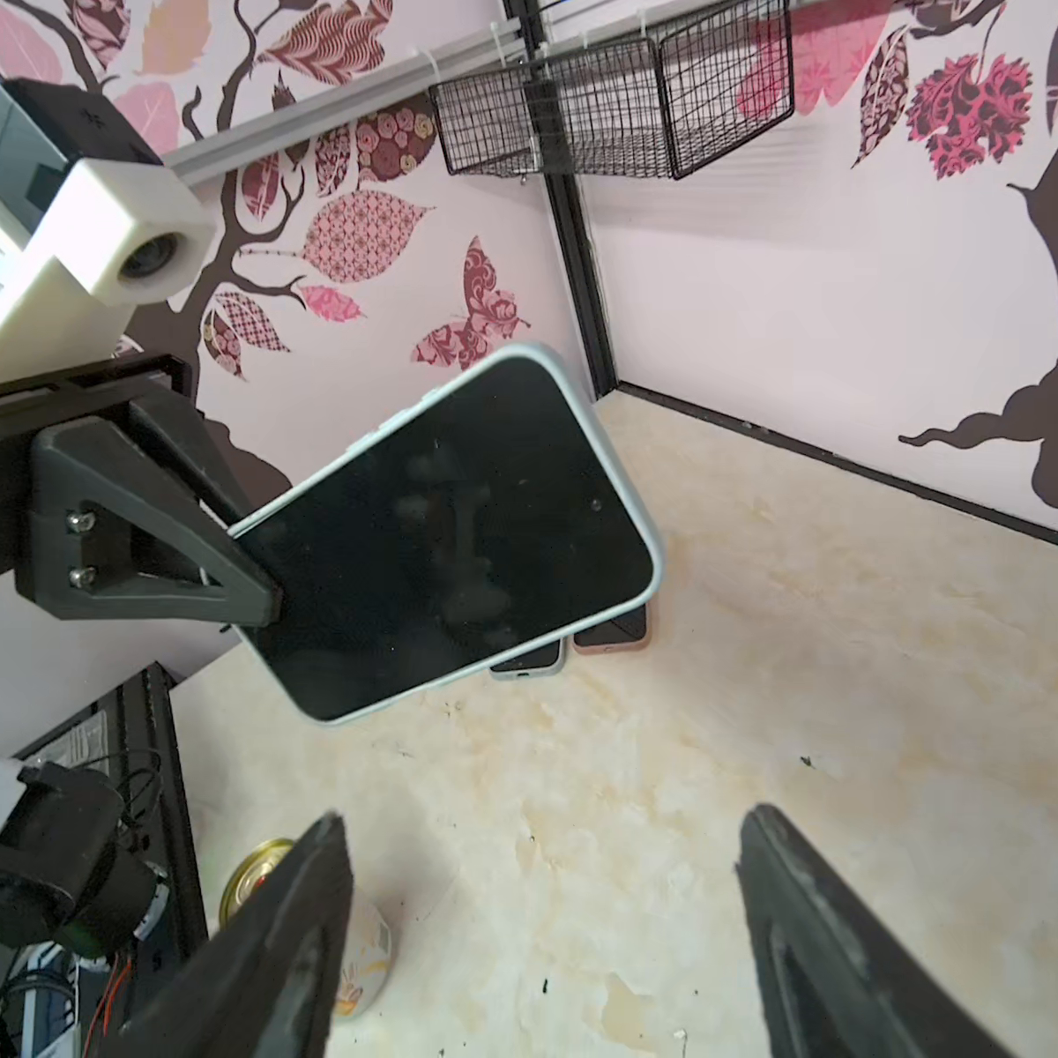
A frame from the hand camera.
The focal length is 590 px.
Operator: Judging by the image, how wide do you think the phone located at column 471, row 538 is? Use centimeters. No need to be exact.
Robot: 7 cm
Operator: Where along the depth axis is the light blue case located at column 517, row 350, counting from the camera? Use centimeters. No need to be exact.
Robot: 15 cm
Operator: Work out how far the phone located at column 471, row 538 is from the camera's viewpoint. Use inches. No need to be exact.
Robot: 7 in
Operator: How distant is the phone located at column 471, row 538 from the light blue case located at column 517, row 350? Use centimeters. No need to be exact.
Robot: 5 cm
